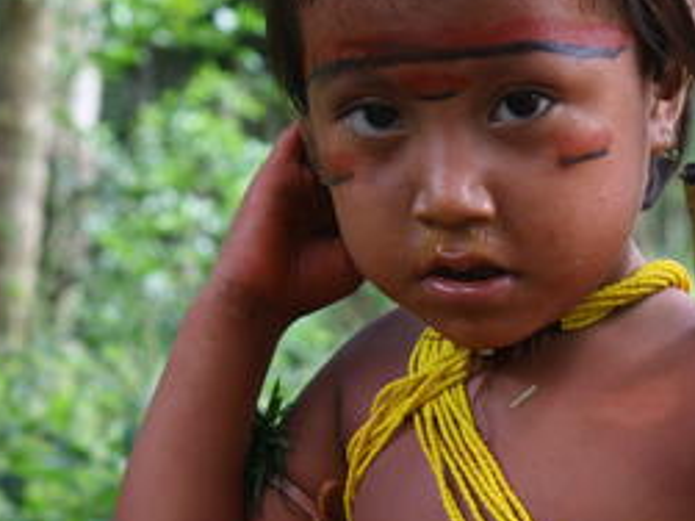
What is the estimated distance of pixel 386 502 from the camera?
1.65m

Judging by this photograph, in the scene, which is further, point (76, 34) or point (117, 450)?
point (76, 34)

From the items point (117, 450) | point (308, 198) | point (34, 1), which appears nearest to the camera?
point (308, 198)

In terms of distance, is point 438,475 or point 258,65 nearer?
point 438,475

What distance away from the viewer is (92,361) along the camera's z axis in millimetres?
4488

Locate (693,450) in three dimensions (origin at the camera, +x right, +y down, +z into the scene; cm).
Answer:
(27, 15, 154)

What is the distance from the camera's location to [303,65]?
1.67 meters

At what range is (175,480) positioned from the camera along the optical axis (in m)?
1.73

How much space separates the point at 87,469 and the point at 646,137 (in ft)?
7.55

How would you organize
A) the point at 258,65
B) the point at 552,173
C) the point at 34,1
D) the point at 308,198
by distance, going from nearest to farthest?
the point at 552,173, the point at 308,198, the point at 34,1, the point at 258,65

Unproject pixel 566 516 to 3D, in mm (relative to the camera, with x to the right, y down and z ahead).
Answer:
(173, 203, 1551)

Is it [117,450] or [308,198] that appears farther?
[117,450]

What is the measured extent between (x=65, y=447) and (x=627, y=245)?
2.05 m

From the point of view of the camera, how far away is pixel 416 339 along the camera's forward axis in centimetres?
177

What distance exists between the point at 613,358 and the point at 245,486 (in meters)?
0.37

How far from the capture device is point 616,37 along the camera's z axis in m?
1.54

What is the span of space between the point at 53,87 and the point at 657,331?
16.1 ft

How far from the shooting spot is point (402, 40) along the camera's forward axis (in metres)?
1.50

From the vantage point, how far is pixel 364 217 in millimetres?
1561

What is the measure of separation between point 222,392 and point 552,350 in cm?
31

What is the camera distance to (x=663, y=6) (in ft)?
5.09

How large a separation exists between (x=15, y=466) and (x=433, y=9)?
7.52 feet

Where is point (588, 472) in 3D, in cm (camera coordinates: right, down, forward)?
(19, 17, 156)
